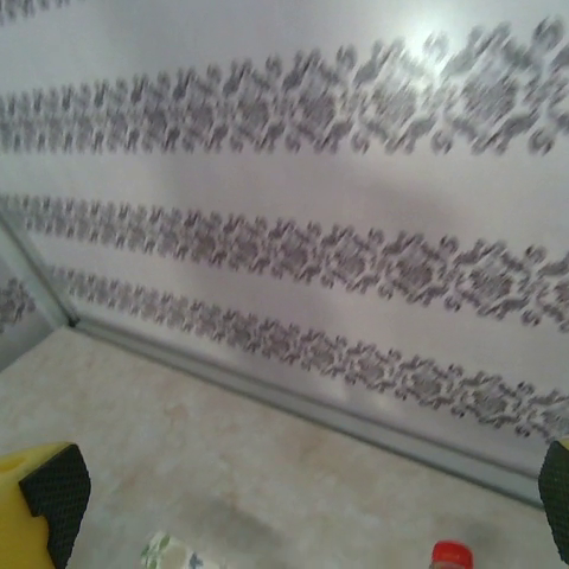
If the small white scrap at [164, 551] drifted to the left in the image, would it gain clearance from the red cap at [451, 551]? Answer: Yes
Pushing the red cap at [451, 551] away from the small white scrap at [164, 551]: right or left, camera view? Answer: Right
